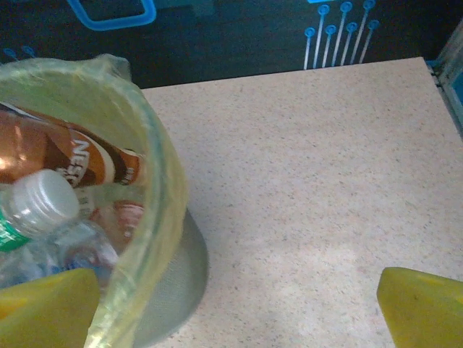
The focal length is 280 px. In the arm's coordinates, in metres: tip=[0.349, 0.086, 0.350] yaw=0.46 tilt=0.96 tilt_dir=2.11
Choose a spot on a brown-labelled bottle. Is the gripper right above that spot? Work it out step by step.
Brown-labelled bottle: at (66, 155)
Going straight down, the gripper lands at: (263, 319)
Gap right in the image ≈ -0.133 m
Gap up in the image ≈ 0.101 m
Image right, in the arm's axes = (cos(yaw), sin(yaw)) = (cos(0.46), sin(0.46)) = (0.896, 0.444)
Image up, in the arm's axes = (-sin(yaw), cos(yaw)) = (-0.444, 0.896)
Move = gap right * image right + gap up * image up = -0.133 * (0.896, 0.444) + 0.101 * (-0.444, 0.896) = (-0.164, 0.031) m
Target = tip + move = (0.349, 0.086) + (-0.164, 0.031) = (0.185, 0.117) m
Distance to move = sqrt((-0.164)^2 + 0.031^2) = 0.167 m
Lined up (within 0.02 m)? 0.167 >= 0.02, so no
